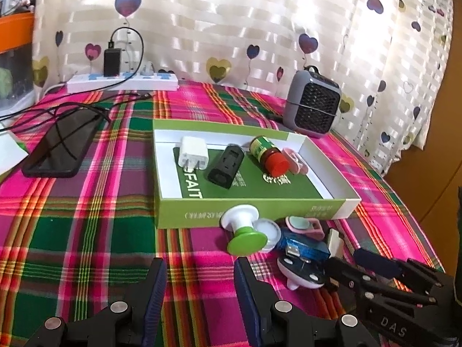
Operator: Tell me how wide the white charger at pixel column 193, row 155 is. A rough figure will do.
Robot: 3cm
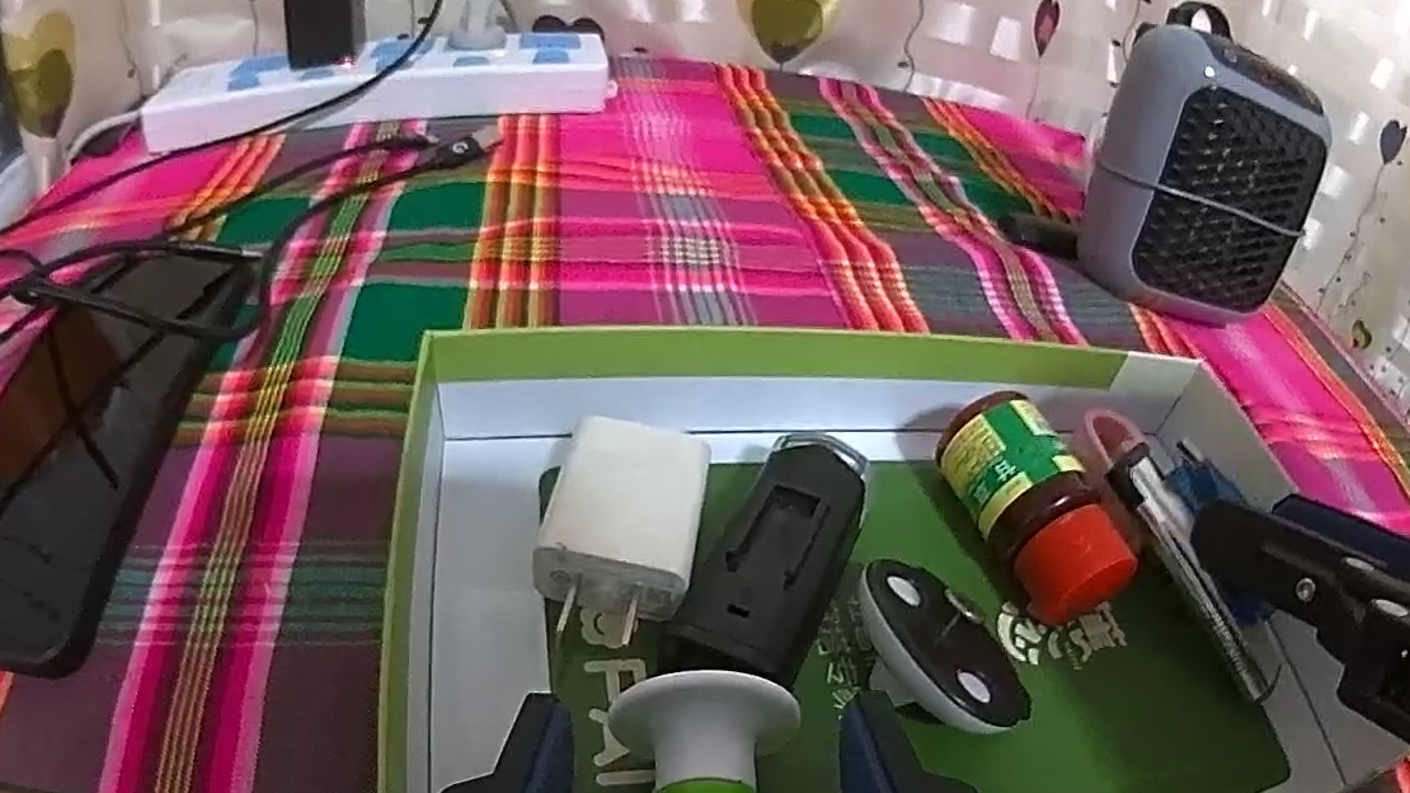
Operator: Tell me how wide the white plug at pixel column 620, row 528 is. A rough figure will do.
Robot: 3cm
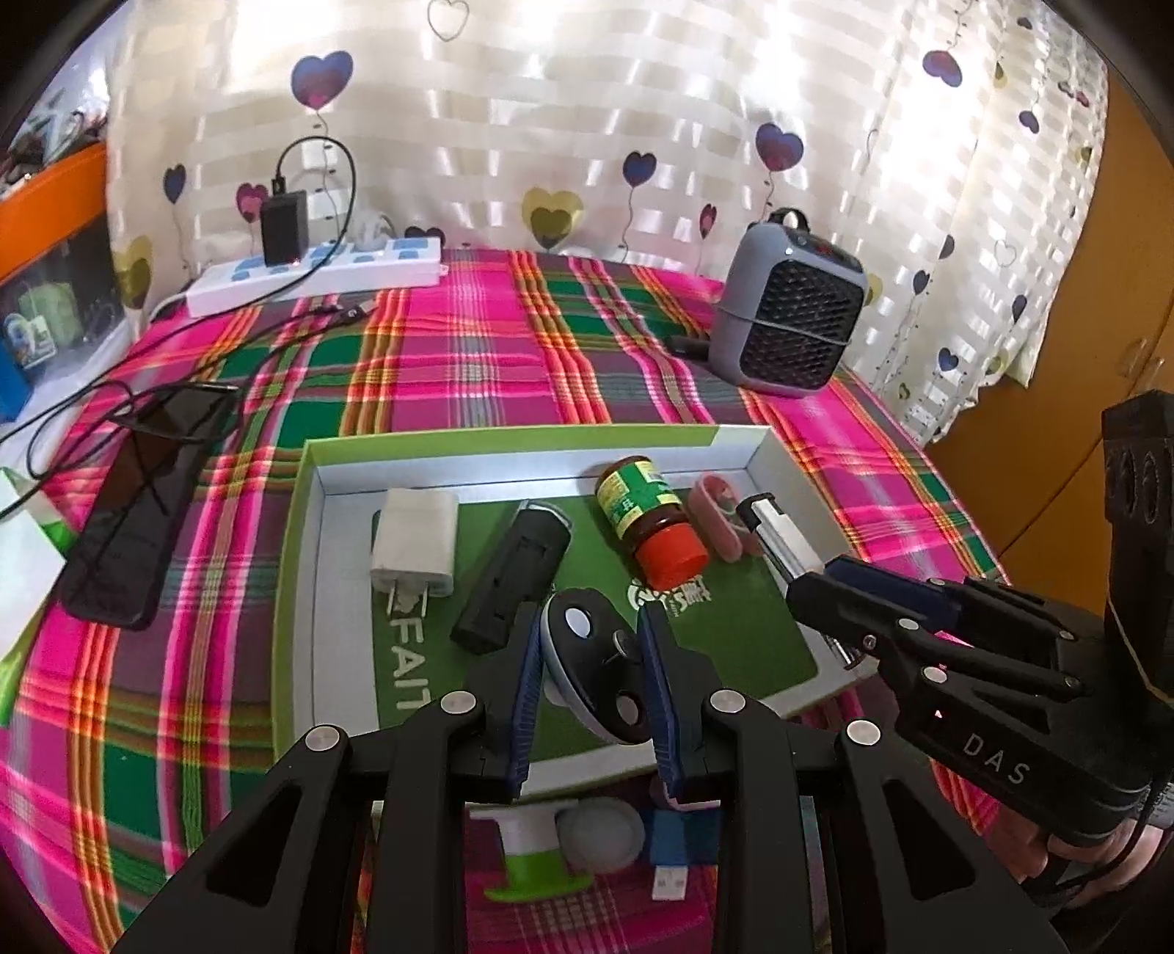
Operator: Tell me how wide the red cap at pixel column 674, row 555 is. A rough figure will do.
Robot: 3cm
